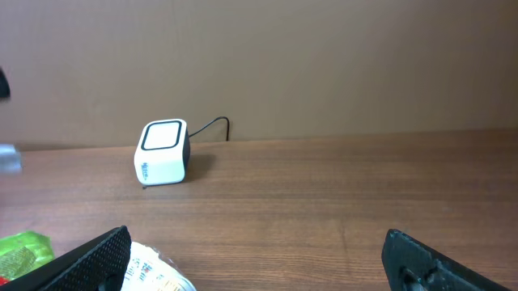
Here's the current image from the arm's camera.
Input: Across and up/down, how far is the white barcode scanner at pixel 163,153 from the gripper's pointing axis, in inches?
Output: Left by 6.7 in / down by 5.5 in.
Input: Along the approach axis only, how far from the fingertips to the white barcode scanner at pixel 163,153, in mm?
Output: 351 mm.
